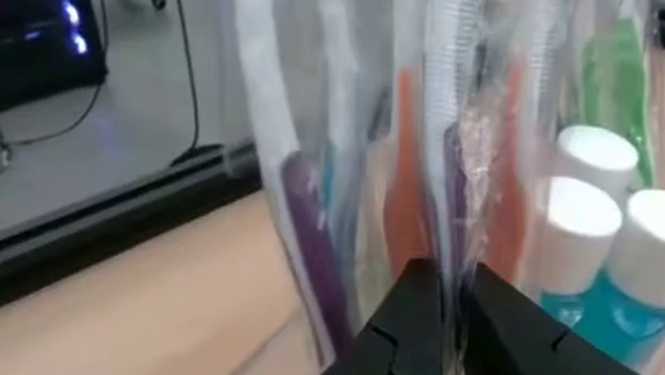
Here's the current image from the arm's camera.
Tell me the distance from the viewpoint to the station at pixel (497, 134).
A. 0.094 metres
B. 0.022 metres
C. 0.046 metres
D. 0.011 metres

A

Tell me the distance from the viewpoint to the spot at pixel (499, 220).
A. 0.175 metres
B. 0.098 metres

B

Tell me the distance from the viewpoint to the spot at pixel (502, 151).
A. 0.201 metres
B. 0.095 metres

B

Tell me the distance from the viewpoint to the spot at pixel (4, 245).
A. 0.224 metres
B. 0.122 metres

A

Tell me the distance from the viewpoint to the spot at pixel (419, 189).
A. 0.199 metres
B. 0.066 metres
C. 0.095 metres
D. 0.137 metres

C

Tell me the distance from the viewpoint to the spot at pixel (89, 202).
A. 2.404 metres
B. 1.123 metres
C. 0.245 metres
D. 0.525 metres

C

